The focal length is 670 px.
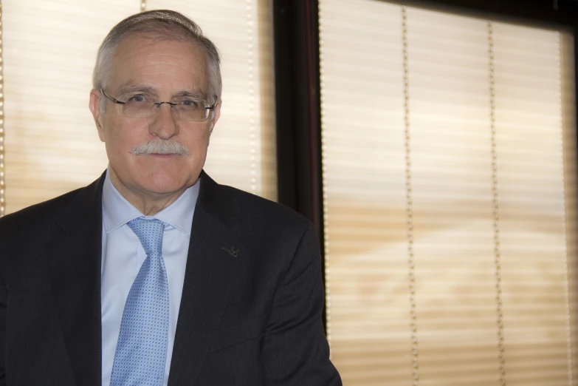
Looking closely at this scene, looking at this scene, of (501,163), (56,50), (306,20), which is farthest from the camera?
(501,163)

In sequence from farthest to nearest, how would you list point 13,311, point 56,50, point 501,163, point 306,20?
point 501,163 > point 306,20 > point 56,50 > point 13,311

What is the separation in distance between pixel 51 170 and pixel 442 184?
1.84 m

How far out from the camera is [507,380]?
3457 mm

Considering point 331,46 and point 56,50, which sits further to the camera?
point 331,46

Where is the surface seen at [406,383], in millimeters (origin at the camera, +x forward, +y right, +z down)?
(3174, 556, 901)

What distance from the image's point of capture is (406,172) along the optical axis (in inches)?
126

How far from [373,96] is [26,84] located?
1.52 m

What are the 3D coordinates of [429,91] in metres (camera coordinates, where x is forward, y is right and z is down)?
(3.28, 0.69, -0.50)

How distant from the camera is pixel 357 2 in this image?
10.1ft

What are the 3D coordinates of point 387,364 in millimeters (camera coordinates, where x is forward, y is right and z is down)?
(3119, 461, 796)

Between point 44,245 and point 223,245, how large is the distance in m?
0.41

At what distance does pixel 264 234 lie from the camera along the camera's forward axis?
161 cm

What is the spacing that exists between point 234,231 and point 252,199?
119 mm

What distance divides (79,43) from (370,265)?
5.15ft

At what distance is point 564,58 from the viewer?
12.3 feet

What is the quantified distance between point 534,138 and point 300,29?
1509 millimetres

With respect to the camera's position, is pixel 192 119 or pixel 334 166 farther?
pixel 334 166

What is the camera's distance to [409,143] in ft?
10.5

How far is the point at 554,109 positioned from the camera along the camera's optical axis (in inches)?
145

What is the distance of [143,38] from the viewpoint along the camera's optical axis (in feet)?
5.18

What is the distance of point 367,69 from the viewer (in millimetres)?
3096

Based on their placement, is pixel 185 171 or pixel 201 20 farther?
pixel 201 20
